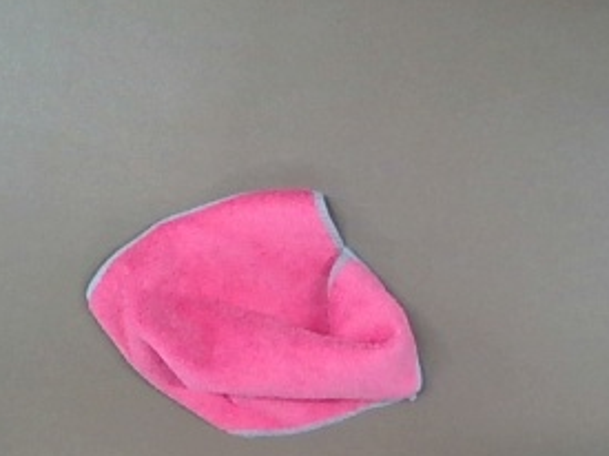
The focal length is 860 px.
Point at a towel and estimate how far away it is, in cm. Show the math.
Location: (238, 304)
Endpoints: (129, 361), (376, 279)
Apparent span = √((376 - 129)² + (361 - 279)²) = 260 px
Actual span ≈ 17.0 cm
Distance from the camera = focal length × actual span / apparent span = 860 × 17.0 / 260 = 56.2 cm
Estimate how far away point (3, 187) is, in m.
0.549
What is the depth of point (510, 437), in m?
0.570
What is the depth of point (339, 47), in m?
0.537
